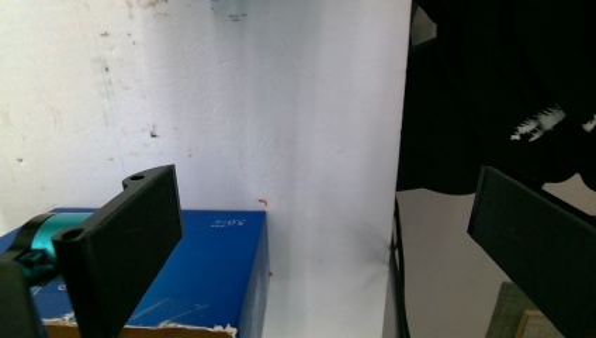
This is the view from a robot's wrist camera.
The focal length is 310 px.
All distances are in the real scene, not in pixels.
distance from the spot at pixel (93, 82) to the spot at pixel (433, 323):
1.30 m
distance from the spot at pixel (131, 40) to the spot at pixel (465, 316):
1.34 m
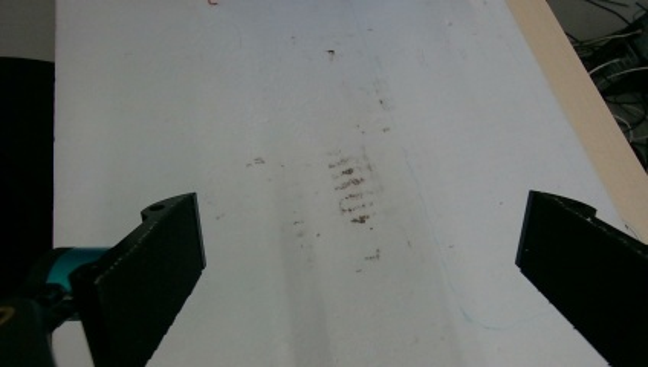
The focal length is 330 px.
distance from the spot at pixel (254, 282) to the spot at pixel (51, 66):
0.36 m
distance from the spot at pixel (124, 26) to the spot at pixel (184, 329):
0.29 m
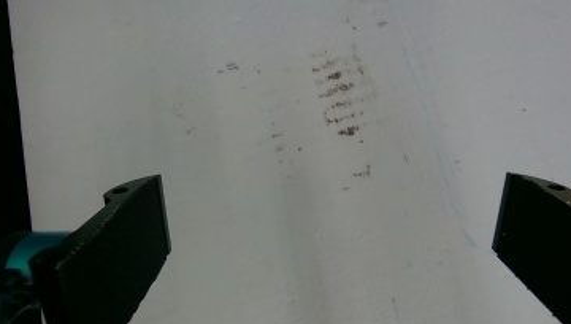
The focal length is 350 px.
distance from the spot at pixel (283, 175) to the spot at pixel (319, 294):
0.09 m
distance from the spot at pixel (436, 254) to the spot at pixel (352, 289):
0.07 m
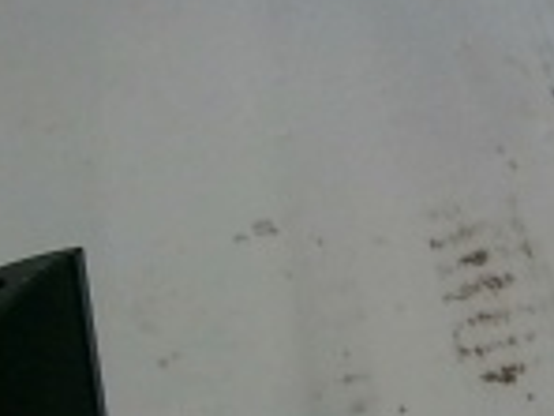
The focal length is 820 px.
distance from the spot at pixel (170, 185) to the spot at pixel (95, 148):
0.03 m
distance from the spot at pixel (144, 267) to the spot at pixel (447, 297):
0.11 m
